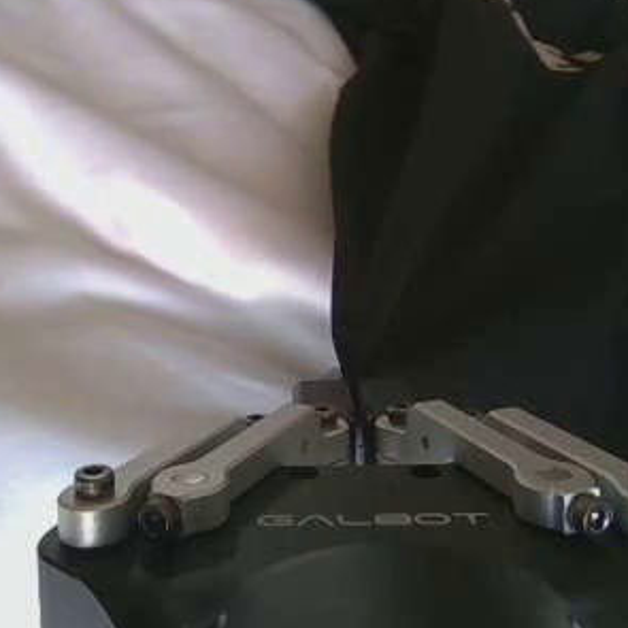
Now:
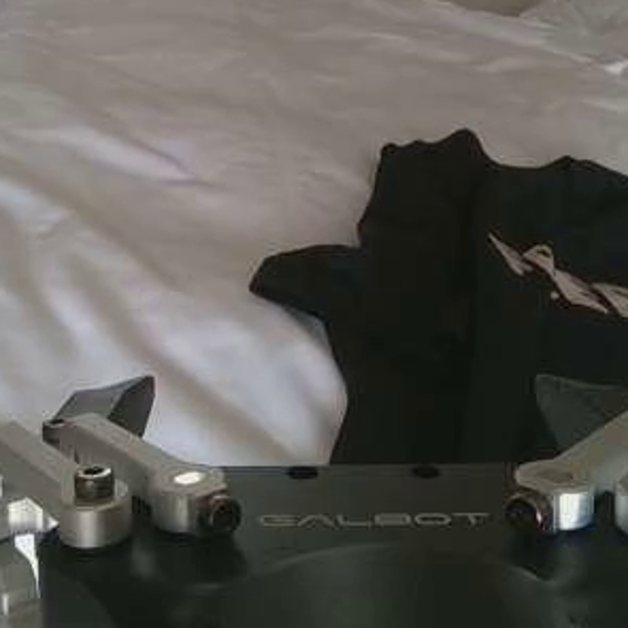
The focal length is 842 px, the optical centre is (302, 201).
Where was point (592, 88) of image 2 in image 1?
out of view
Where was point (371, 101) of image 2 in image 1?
out of view
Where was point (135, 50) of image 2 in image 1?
out of view
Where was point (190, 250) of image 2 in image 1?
out of view
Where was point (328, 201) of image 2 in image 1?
out of view
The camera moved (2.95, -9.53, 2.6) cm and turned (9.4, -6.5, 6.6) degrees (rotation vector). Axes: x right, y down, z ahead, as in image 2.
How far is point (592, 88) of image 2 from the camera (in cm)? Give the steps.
In image 1: out of view, so can't triangulate
Depth ~ 114.8 cm
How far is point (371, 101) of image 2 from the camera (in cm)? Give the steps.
In image 1: out of view, so can't triangulate
Depth ~ 93.0 cm
